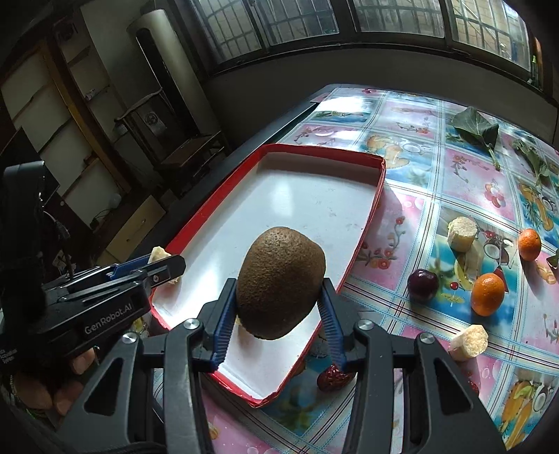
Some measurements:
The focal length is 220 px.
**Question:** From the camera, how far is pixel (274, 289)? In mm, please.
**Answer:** About 93 millimeters from the camera.

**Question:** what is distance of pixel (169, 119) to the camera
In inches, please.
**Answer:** The depth is 51.8 inches.

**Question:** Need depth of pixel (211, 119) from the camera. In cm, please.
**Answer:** 164.8 centimeters, roughly.

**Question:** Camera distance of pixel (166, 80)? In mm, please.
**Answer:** I'd say 1200 millimeters.

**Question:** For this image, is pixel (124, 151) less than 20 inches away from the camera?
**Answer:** no

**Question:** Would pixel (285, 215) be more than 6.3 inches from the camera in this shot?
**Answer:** yes

